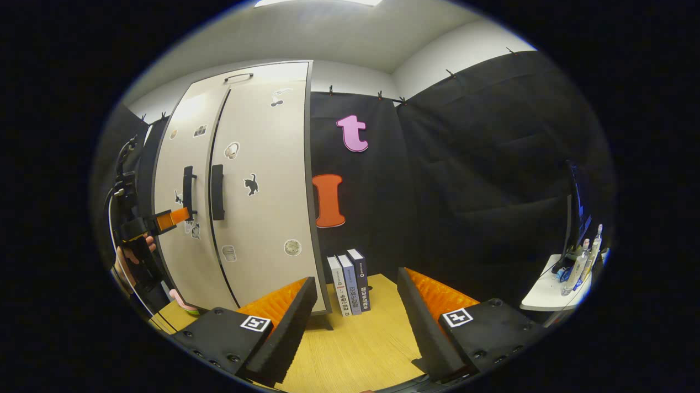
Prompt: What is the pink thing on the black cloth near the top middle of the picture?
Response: A letter t

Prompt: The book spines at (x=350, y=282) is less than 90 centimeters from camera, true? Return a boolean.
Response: true

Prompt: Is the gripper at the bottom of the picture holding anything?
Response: No, its jaws are open and there is nothing between them.

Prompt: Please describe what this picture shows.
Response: A wide-angle view over a wooden surface shows a pale two-door cabinet with stickers, a few upright books, black cloth on the walls with a pink and an orange letter, and another gripper at the left by a cabinet handle.

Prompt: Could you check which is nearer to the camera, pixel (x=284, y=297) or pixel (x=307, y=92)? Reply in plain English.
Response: It looks like pixel (x=284, y=297) is nearer.

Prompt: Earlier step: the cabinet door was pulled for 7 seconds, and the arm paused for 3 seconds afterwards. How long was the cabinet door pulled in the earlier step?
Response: The cabinet door was pulled for 7 seconds.

